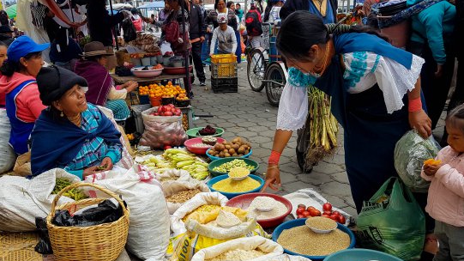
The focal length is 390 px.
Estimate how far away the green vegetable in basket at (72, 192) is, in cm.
317.2
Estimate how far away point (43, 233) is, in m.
2.900
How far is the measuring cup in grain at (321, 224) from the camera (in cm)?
303.3
